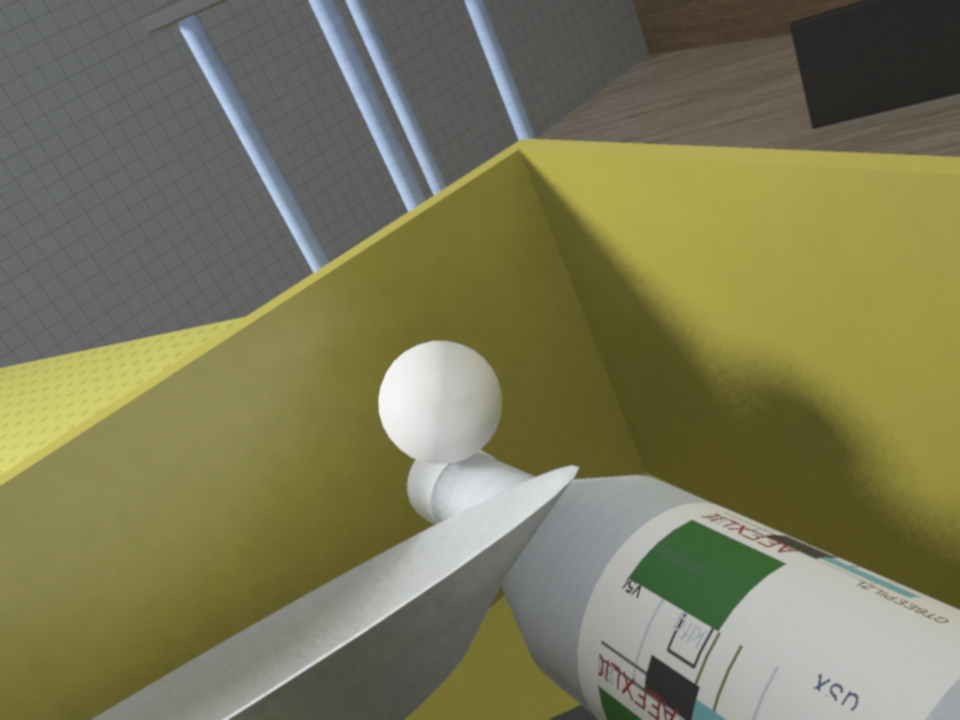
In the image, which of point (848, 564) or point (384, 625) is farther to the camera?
point (848, 564)

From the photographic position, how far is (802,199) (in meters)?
0.24

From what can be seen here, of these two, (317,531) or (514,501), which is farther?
(317,531)

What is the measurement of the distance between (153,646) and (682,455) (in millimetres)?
220

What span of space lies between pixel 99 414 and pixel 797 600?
21.7cm

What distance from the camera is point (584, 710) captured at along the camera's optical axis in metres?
0.25

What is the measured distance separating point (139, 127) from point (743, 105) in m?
1.91

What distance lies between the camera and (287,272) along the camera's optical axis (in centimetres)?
295.4

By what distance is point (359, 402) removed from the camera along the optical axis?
33.0 centimetres

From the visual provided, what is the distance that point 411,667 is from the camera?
152 mm

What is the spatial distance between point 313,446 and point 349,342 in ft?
0.13

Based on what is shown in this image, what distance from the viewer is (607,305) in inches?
14.15

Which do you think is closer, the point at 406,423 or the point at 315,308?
the point at 406,423

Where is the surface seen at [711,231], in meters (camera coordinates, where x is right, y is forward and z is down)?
(0.073, 0.282, -0.040)

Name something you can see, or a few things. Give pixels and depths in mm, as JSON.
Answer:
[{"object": "bottle", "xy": [705, 609], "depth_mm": 180}]

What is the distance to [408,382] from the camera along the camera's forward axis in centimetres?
27.5

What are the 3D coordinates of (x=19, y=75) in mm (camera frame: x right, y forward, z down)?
(-1217, 2371, -752)

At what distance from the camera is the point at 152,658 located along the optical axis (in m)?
0.31
